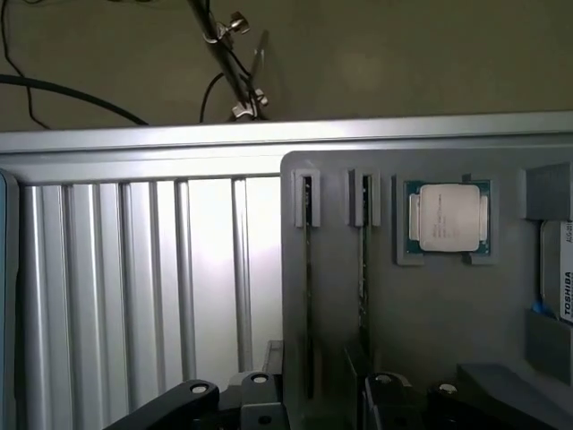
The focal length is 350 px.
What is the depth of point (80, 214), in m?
0.24
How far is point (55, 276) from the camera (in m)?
0.24
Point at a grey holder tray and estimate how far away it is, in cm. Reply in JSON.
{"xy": [431, 331], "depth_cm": 23.4}
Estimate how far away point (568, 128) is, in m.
0.24
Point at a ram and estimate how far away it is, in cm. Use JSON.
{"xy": [307, 269], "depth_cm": 23.1}
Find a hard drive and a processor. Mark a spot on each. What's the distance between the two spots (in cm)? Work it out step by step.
Hard drive: pixel (559, 269), depth ≈ 20.9 cm
Processor: pixel (445, 219), depth ≈ 21.9 cm
Offset across the image ≈ 7.1 cm
Depth offset = 21.9 - 20.9 = 1.0 cm
Total distance = sqrt(offset across the image^2 + depth offset^2) = sqrt(7.1^2 + 1.0^2) = 7.2 cm
